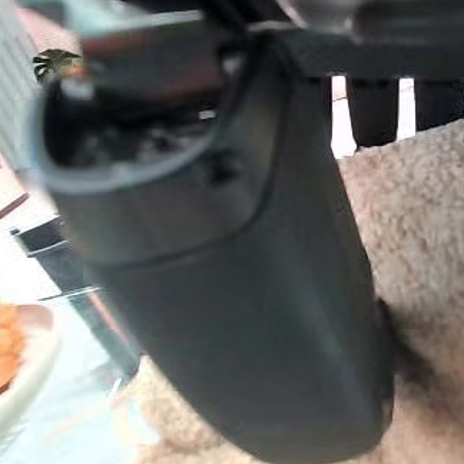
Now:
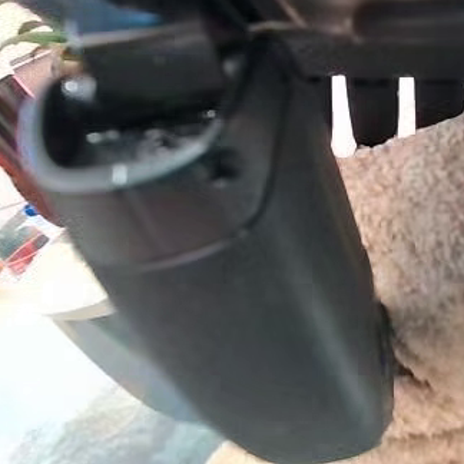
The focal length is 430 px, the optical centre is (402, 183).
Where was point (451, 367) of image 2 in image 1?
moved
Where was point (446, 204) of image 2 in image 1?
moved
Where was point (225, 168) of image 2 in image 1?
on the gripper
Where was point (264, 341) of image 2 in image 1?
on the gripper
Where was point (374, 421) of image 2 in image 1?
moved
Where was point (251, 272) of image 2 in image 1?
on the gripper
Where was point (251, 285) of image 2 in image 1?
on the gripper
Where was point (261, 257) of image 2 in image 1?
on the gripper
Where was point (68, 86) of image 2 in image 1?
on the gripper
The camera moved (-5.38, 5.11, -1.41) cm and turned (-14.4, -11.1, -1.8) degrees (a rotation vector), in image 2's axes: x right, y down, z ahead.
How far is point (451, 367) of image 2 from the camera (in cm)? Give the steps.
Match in image 1: it moved, so can't triangulate
Estimated depth ≈ 9.2 cm
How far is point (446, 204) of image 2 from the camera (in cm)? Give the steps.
Match in image 1: it moved, so can't triangulate
Estimated depth ≈ 9.3 cm
